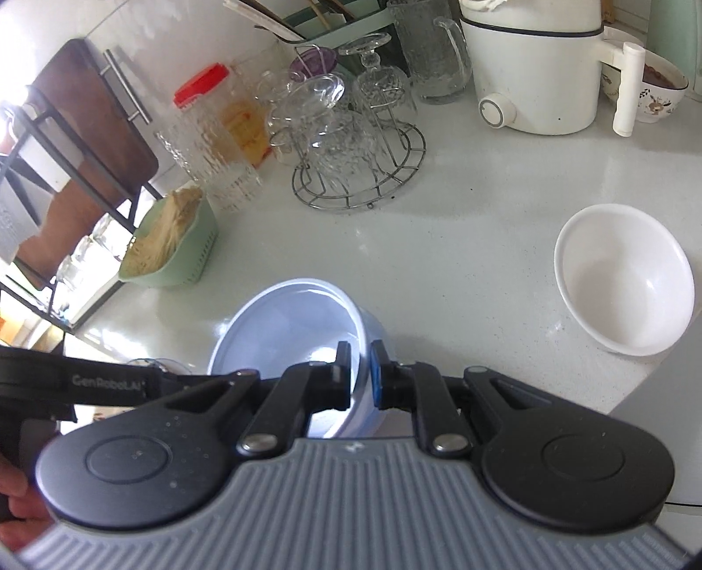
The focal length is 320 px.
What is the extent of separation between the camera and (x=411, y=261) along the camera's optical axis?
0.929 feet

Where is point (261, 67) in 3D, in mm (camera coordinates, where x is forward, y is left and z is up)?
(368, 128, 279)

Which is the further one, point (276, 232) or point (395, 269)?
point (276, 232)

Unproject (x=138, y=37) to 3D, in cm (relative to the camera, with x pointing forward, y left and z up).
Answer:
(31.2, 33.2, 35.8)

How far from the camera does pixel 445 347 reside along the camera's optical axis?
0.761ft

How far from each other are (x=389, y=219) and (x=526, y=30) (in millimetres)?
242

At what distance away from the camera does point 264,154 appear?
47.0 centimetres

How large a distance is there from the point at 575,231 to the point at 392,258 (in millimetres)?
160

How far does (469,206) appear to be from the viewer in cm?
29.2

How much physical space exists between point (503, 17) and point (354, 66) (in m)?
0.176

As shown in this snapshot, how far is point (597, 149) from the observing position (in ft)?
0.895

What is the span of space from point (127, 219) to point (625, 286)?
58.8 centimetres

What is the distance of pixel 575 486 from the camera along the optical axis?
0.036 metres

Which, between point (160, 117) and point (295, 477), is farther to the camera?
point (160, 117)

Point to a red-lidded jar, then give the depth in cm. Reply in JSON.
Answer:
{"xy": [246, 130], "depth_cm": 42.9}

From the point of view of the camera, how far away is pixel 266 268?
0.340m

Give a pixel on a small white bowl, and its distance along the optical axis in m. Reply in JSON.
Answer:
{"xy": [623, 281], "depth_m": 0.199}

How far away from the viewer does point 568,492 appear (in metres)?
0.035

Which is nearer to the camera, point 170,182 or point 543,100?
point 543,100

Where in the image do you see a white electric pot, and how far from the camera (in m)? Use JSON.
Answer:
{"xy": [535, 66], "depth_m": 0.236}
